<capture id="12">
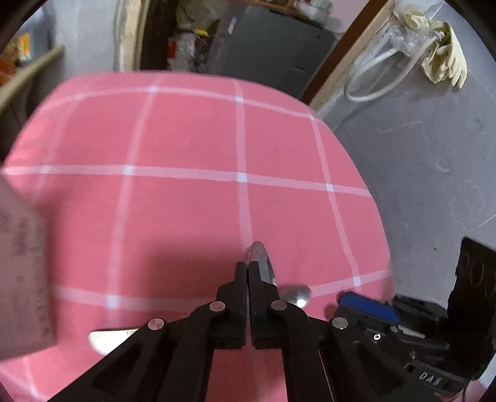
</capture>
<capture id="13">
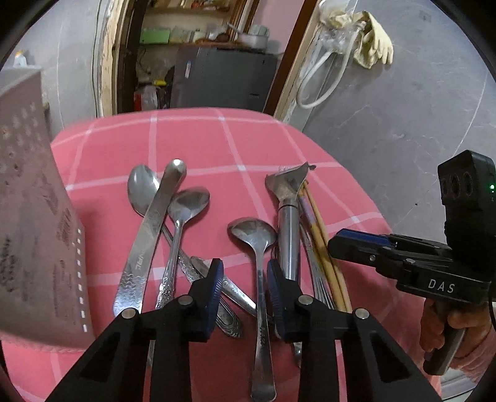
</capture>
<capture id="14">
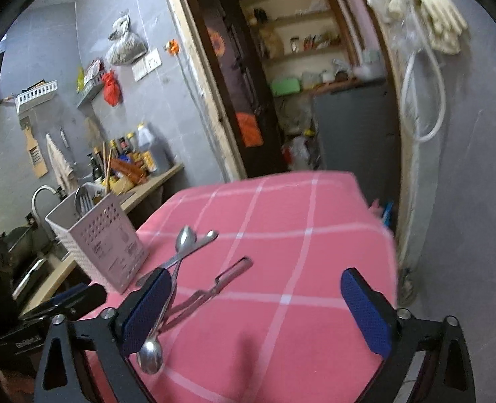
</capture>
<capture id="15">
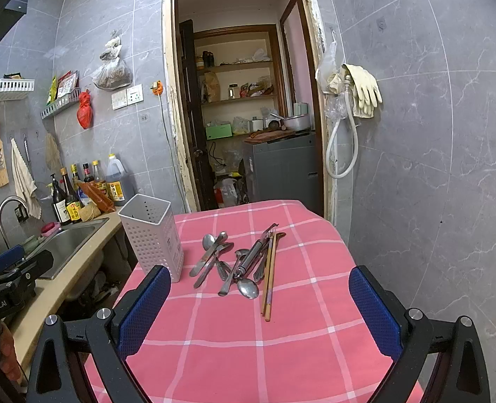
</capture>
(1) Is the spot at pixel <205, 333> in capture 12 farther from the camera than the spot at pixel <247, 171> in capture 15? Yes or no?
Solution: No
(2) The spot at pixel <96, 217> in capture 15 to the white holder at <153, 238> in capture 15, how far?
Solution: 69.2 cm
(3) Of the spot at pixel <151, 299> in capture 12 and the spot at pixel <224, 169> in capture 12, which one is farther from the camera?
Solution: The spot at pixel <224, 169> in capture 12
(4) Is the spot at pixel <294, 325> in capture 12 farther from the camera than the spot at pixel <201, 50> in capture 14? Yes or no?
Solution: No
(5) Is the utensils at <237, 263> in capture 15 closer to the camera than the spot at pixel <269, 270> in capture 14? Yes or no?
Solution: No
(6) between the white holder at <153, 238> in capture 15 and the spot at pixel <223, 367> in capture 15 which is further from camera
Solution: The white holder at <153, 238> in capture 15
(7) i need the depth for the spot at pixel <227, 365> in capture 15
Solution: 21.9 cm
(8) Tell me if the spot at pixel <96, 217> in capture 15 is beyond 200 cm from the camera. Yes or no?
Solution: No
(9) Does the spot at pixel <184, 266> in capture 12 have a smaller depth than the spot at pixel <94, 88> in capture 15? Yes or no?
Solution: Yes
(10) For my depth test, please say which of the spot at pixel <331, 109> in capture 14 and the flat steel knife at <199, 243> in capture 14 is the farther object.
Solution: The spot at pixel <331, 109> in capture 14
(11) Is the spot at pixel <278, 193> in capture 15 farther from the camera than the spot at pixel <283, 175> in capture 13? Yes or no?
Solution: Yes
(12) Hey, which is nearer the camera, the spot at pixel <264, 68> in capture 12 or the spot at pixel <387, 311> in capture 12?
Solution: The spot at pixel <387, 311> in capture 12
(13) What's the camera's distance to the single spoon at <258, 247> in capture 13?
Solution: 14.6 cm
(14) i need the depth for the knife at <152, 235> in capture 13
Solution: 14.0 cm
